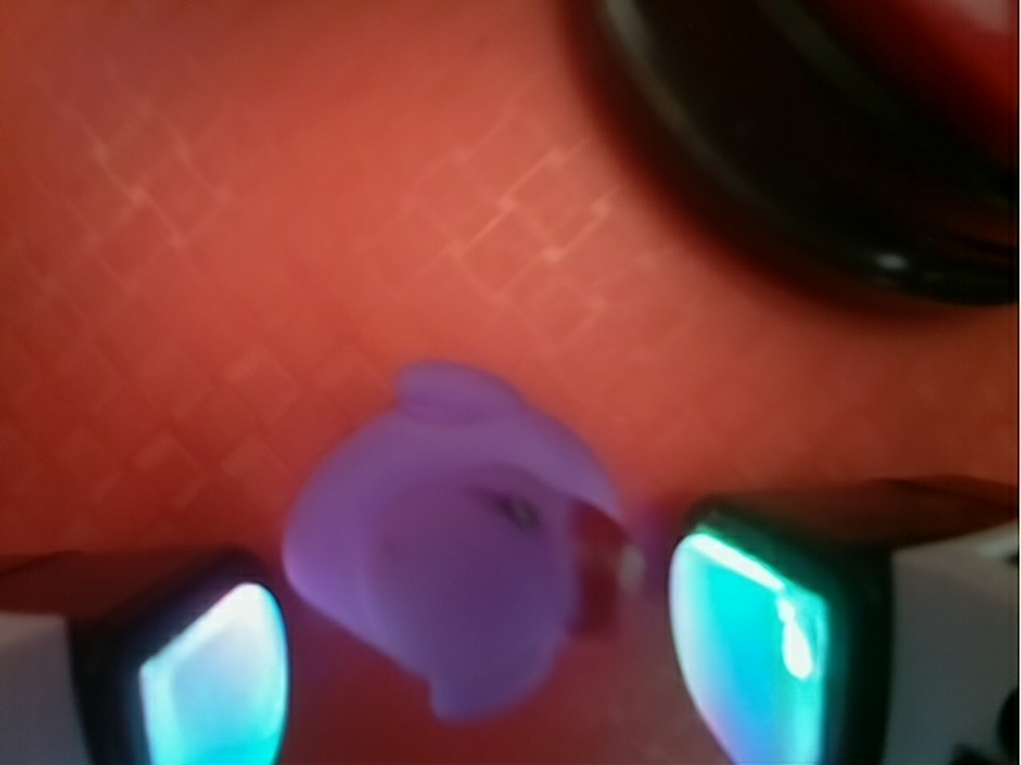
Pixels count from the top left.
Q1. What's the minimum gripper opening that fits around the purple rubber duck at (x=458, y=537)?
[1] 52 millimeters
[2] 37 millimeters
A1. [2]

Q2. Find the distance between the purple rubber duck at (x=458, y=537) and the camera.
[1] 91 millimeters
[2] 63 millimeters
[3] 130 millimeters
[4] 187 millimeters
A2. [2]

